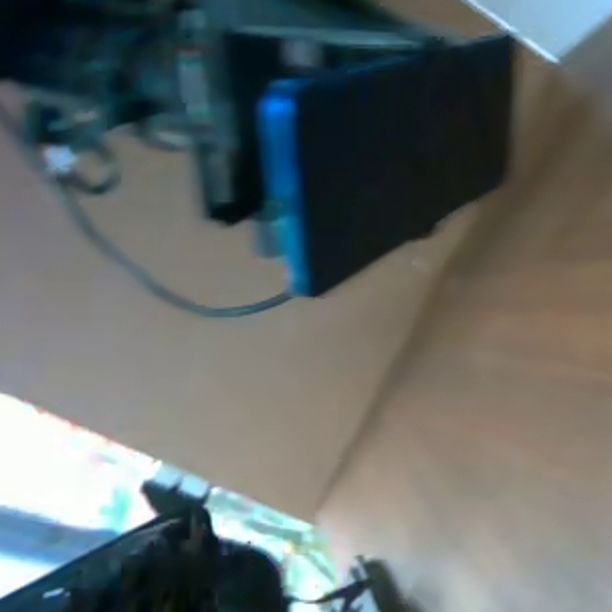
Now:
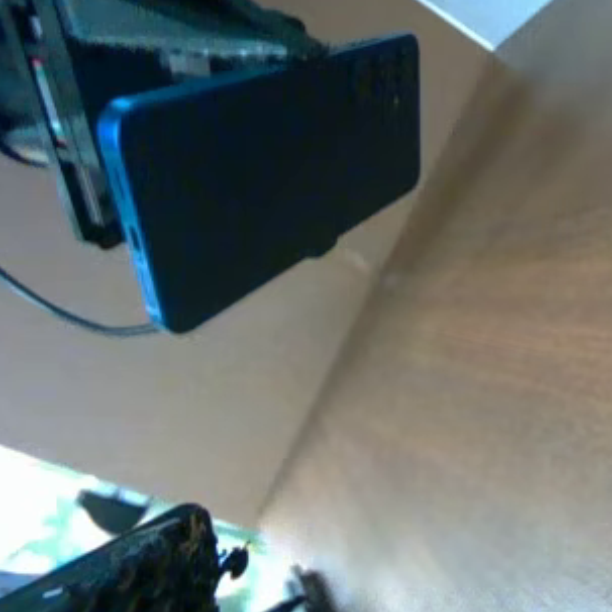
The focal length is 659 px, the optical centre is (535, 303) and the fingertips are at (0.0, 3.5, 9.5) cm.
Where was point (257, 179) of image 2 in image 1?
[383, 157]
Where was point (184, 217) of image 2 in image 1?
[325, 186]
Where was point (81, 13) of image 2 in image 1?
[241, 5]
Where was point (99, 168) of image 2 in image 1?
[241, 148]
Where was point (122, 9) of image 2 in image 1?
[273, 2]
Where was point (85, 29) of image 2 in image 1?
[243, 20]
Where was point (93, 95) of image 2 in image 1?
[243, 80]
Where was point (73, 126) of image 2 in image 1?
[217, 110]
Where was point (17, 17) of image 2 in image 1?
[175, 4]
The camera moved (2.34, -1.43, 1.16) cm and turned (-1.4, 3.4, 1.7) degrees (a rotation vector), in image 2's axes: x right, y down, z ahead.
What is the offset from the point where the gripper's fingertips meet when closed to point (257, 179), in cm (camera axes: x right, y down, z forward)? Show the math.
Match in image 1: (383, 157)
Lens distortion: small
Corrected for the turn = (383, 157) rotated by (1.4, -3.4, -1.7) degrees = (336, 143)
Shift in x = 336 - 257 = 79 px
Pixels from centre = 336 - 535 = -199 px
Depth = (focal length * move right - pixels from centre * move ahead) / shift = (659 * 2.34 - (-199) * 1.16) / 79 = (1542.06 - (-230.84)) / 79 = 1772.9 / 79 = 22.4 cm
Right of the camera = (x - centre x) * depth / focal length = (257 - 535) * 22.4 / 659 = -9.4 cm
Down from the camera = (y - centre y) * depth / focal length = (179 - 303) * 22.4 / 659 = -4.2 cm
Offset = (right, down, depth) - fingertips = (-9.4, -4.2, 22.4) - (0.0, 3.5, 9.5) = (-9.4, -7.7, 12.9) cm
Between the fingers? no
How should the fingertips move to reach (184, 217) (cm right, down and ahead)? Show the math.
Match in image 1: (325, 186)
Lens distortion: small
Corrected for the turn = (325, 186) rotated by (1.4, -3.4, -1.7) degrees = (276, 174)
Shift in x = 276 - 184 = 92 px
Pixels from centre = 276 - 535 = -259 px
Depth = (focal length * move right - pixels from centre * move ahead) / shift = (659 * 2.34 - (-259) * 1.16) / 92 = (1542.06 - (-300.44)) / 92 = 1842.5 / 92 = 20.0 cm
Right of the camera = (x - centre x) * depth / focal length = (184 - 535) * 20.0 / 659 = -10.7 cm
Down from the camera = (y - centre y) * depth / focal length = (217 - 303) * 20.0 / 659 = -2.6 cm
Offset = (right, down, depth) - fingertips = (-10.7, -2.6, 20.0) - (0.0, 3.5, 9.5) = (-10.7, -6.1, 10.5) cm
Between the fingers? no
